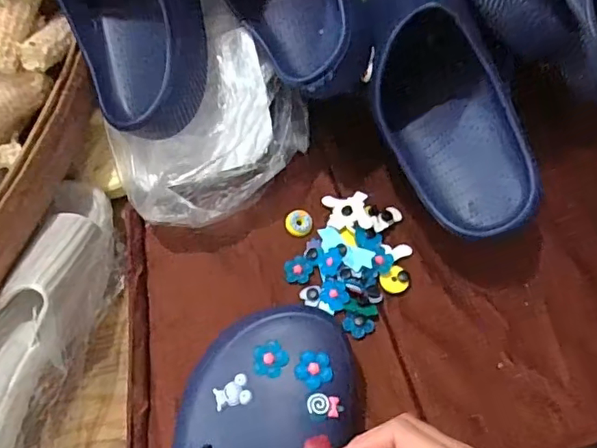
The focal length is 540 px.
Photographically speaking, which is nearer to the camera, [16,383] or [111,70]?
[16,383]

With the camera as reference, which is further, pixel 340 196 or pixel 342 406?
pixel 340 196

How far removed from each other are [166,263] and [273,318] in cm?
14.7

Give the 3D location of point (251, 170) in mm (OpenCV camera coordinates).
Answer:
(-40, -46, 464)

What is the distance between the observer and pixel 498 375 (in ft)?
1.408

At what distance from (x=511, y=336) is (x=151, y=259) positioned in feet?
1.035

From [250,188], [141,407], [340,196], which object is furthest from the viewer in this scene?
[340,196]

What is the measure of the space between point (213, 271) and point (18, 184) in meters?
0.171

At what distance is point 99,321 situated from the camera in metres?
0.467

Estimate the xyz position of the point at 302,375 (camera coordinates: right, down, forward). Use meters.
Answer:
(0.003, 0.101, 0.363)

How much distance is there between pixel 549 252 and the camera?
0.486 meters

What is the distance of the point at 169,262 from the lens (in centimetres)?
48.8

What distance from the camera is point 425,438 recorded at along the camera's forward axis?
0.309 metres

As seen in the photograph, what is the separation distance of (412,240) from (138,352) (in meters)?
0.256

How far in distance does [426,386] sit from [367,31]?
0.292m

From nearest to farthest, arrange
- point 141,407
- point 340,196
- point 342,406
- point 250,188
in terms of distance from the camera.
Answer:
point 342,406
point 141,407
point 250,188
point 340,196

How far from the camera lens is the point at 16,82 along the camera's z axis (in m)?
0.440

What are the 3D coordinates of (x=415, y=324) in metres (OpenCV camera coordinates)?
(0.098, 0.084, 0.453)

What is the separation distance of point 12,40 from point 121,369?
0.276 metres

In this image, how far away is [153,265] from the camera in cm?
48.7

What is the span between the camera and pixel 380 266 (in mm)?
466

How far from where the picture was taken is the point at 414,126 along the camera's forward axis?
1.523 feet
